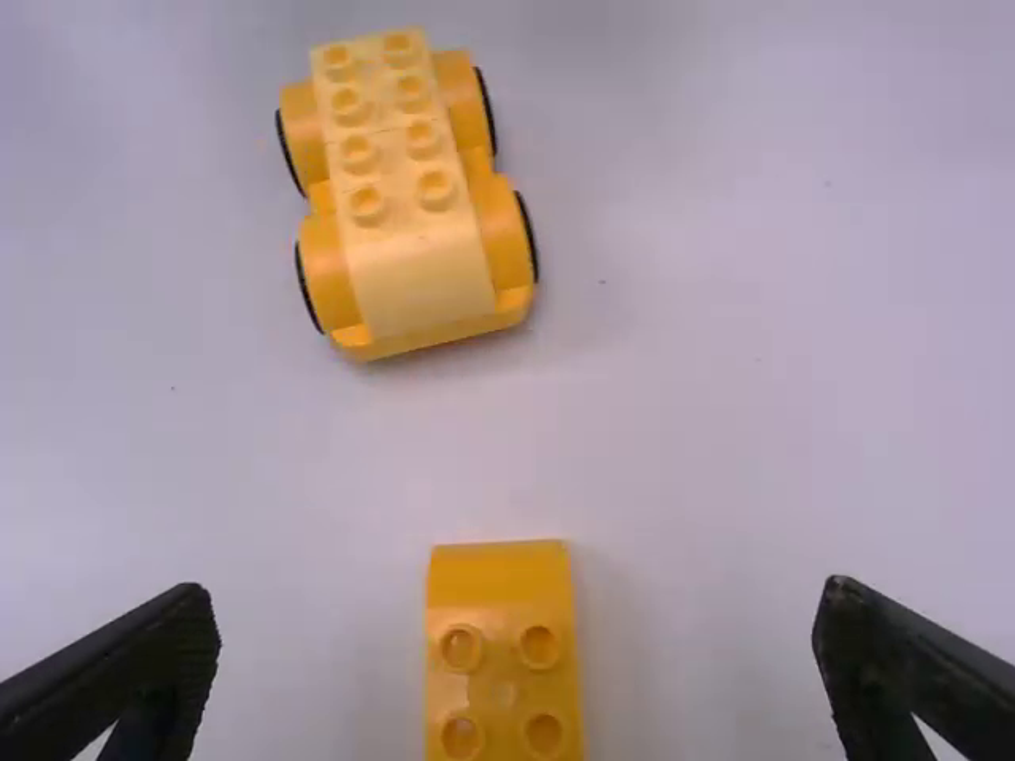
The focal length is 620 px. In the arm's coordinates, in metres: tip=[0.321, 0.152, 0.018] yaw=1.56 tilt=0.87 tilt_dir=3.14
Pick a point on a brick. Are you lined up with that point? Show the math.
Brick: at (503, 657)
Where the gripper would land, going straight down: (516, 625)
Offset right in the image ≈ -0.002 m
Offset up in the image ≈ -0.006 m
Image right, in the arm's axes = (cos(yaw), sin(yaw)) = (cos(1.56), sin(1.56)) = (0.011, 1.000)
Image up, in the arm's axes = (-sin(yaw), cos(yaw)) = (-1.000, 0.011)
Move = offset right · image right + offset up · image up = -0.002 · (0.011, 1.000) + (-0.006) · (-1.000, 0.011) = (0.006, -0.002) m
Target = tip + move = (0.321, 0.152) + (0.006, -0.002) = (0.327, 0.150) m
Length of the move = √(0.006² + (-0.002)²) = 0.006 m
Lined up (within 0.02 m)? 0.006 < 0.02, so yes
